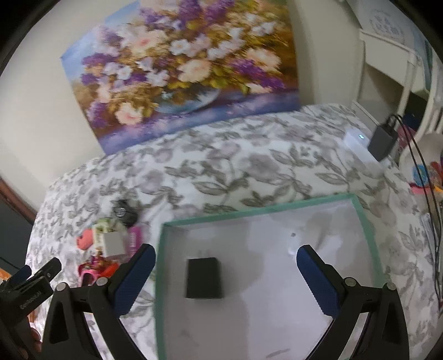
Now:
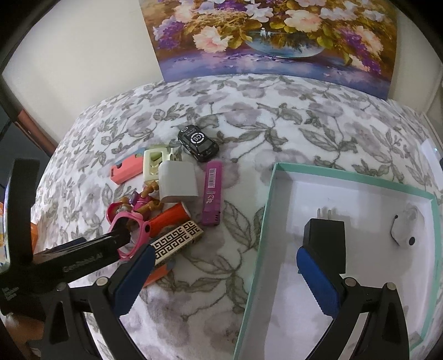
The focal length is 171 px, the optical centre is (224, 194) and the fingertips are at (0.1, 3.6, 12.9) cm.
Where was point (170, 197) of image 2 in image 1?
[109, 257]
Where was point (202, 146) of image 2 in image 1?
[124, 218]
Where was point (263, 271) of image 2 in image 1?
[170, 299]
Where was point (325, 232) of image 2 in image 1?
[199, 269]
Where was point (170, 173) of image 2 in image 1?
[106, 242]
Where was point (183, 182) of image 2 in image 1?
[114, 246]
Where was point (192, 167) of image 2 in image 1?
[119, 234]
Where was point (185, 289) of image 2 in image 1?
[130, 316]
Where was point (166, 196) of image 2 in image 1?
[107, 257]
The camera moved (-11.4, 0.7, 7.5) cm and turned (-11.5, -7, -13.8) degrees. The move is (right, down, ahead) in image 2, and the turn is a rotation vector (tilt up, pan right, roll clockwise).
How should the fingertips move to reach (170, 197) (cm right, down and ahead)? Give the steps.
Same point in image 1: (109, 257)
Lens distortion: too large to triangulate
Depth: about 17.3 cm
Right of the camera: about -5.7 cm
Down from the camera: about 0.2 cm
Offset = (right, down, depth) - fingertips = (-5.7, 0.2, 17.3) - (0.1, 3.6, 12.9) = (-5.8, -3.4, 4.4) cm
Would closing now pinch that exact spot? no
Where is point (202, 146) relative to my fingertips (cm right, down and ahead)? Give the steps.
Same point in image 1: (124, 218)
Lens distortion: too large to triangulate
Depth: about 20.6 cm
Right of the camera: about -2.8 cm
Down from the camera: about -6.1 cm
Offset = (right, down, depth) - fingertips = (-2.8, -6.1, 20.6) - (0.1, 3.6, 12.9) = (-2.9, -9.7, 7.7) cm
Would closing now pinch that exact spot? no
